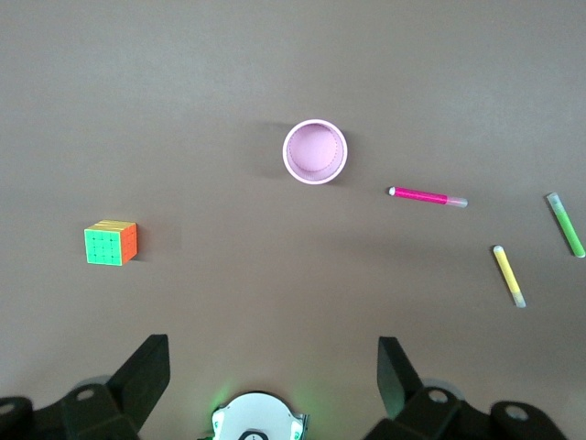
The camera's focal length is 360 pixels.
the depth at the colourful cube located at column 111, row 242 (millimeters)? About 585 mm
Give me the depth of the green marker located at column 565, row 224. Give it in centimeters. About 60.7 cm
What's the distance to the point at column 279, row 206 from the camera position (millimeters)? About 621 mm
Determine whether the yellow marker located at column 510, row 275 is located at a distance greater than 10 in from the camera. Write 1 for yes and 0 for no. 1
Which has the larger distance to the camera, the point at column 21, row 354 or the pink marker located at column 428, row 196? The point at column 21, row 354
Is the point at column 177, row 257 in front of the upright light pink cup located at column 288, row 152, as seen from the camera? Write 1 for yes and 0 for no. 0
